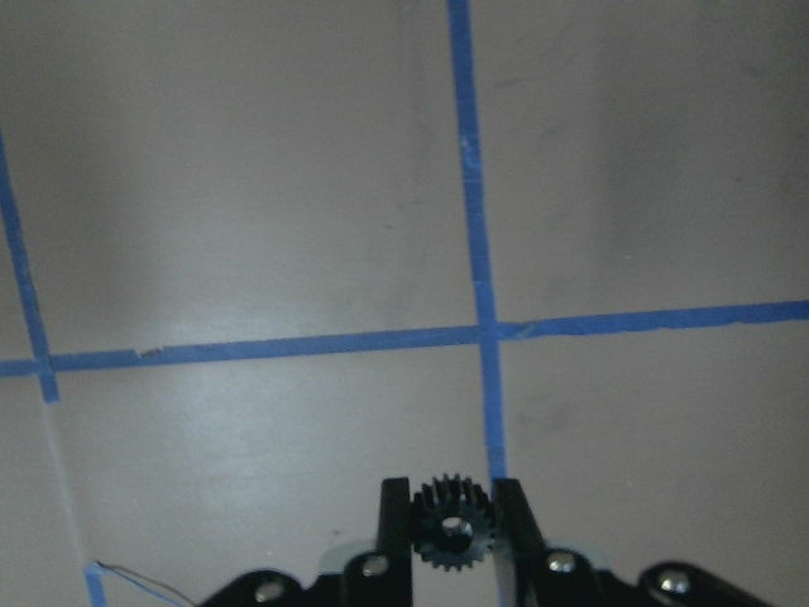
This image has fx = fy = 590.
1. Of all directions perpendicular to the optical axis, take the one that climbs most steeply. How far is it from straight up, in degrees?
77
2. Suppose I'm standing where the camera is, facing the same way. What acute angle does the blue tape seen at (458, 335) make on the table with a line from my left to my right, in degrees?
5
